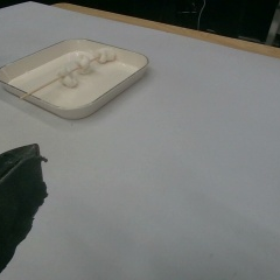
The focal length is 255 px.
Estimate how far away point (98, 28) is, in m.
0.473
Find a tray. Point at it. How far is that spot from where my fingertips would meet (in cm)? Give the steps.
Where the fingertips would meet: at (159, 154), depth ~ 11.2 cm
Tray: at (68, 110), depth ~ 24.8 cm
Forward = object depth - fingertip depth = 24.8 - 11.2 = 13.6 cm
Right of the fingertips ~ -7.8 cm
Down from the fingertips ~ -3.5 cm
Distance = sqrt(forward**2 + right**2 + down**2) = sqrt(13.6**2 + (-7.8)**2 + (-3.5)**2) = 16.1 cm
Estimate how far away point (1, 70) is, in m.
0.313
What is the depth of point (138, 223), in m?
0.174
